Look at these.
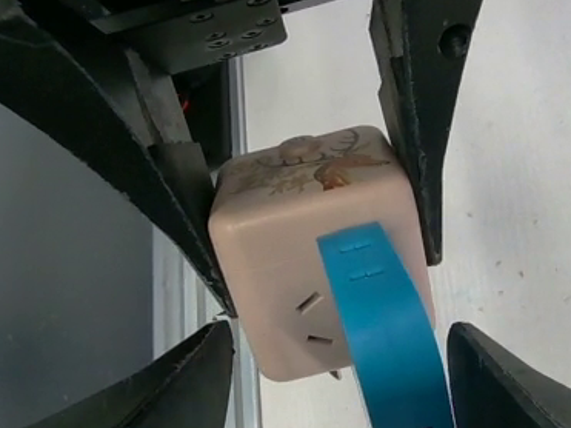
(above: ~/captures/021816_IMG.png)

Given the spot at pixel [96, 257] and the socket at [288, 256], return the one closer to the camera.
the socket at [288, 256]

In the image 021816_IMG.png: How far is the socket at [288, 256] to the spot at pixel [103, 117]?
5.8 cm

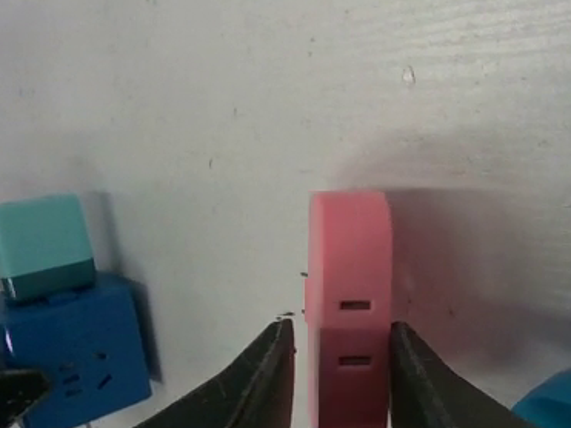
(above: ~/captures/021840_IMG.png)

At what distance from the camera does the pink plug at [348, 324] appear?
13.8 cm

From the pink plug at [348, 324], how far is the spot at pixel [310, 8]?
10.0 cm

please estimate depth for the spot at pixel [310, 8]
18.7 cm

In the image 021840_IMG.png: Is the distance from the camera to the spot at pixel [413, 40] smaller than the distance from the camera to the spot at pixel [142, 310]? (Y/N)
Y

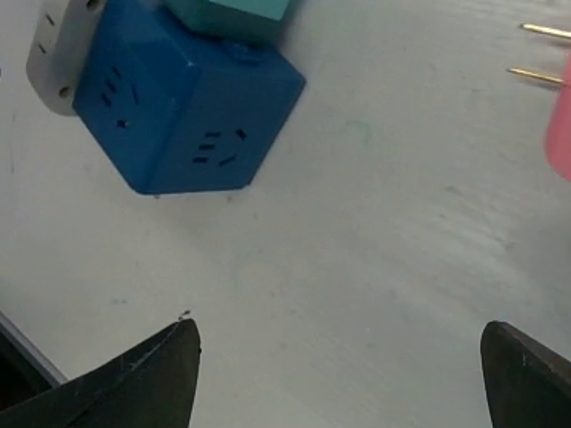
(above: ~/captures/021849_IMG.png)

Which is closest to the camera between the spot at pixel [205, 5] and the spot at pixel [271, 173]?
the spot at pixel [205, 5]

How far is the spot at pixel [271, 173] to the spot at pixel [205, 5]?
7.7 cm

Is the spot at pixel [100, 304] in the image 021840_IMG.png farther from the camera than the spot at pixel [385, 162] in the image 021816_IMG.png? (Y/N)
Y

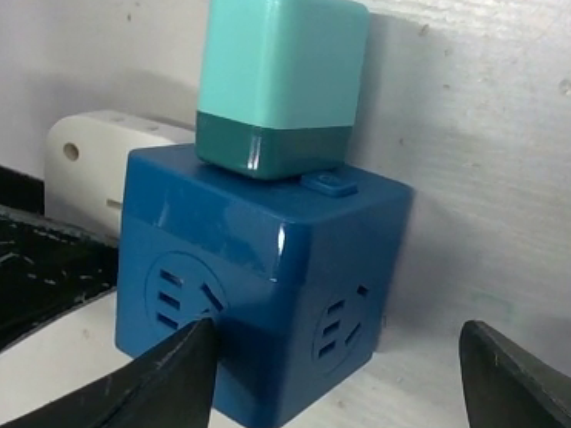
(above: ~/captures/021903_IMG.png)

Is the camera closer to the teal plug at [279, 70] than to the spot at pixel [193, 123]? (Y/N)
Y

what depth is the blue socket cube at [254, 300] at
14.0 cm

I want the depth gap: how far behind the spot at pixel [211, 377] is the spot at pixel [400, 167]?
3.6 cm

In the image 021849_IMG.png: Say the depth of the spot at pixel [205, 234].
30.4 cm

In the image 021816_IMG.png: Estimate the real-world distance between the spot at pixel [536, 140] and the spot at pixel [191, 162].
26.6 cm

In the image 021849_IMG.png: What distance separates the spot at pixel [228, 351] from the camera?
29.9 cm

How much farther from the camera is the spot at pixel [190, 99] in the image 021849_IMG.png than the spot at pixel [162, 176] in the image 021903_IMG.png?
6.6 cm

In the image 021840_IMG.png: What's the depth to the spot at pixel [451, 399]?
8.9 cm

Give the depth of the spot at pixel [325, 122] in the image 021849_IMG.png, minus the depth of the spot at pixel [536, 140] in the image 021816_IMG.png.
-12.1 cm

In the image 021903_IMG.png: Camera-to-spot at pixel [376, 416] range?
19.8 cm

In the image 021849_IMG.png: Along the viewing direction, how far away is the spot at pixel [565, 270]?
18.4 cm

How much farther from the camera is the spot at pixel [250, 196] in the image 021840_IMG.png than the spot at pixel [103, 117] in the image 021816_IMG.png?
9.3 cm

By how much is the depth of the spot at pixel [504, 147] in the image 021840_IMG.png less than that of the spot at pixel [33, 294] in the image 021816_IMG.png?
41.8 cm

